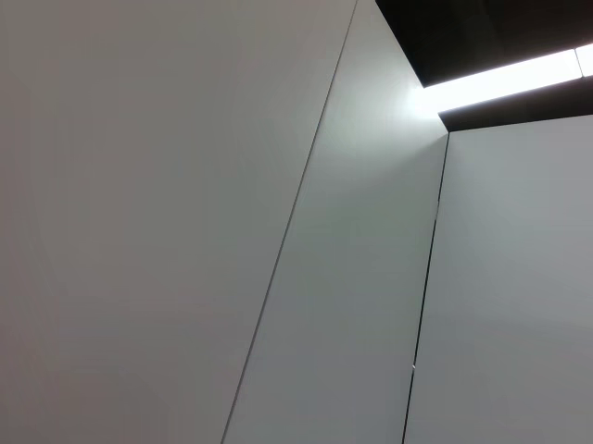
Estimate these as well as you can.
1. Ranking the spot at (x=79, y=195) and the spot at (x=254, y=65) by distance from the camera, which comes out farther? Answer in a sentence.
I'd go with the spot at (x=254, y=65).
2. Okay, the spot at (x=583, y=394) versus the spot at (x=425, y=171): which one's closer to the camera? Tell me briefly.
Should be the spot at (x=583, y=394).
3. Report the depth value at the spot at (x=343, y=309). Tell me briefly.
Somewhere near 0.764 m.
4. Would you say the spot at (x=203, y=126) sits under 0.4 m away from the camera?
No.
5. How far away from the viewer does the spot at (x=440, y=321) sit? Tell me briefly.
Approximately 0.959 m.
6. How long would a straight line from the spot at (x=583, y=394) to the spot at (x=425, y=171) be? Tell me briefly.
Somewhere around 0.439 m.
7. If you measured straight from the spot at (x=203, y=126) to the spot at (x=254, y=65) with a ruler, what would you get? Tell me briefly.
Straight line: 0.116 m.
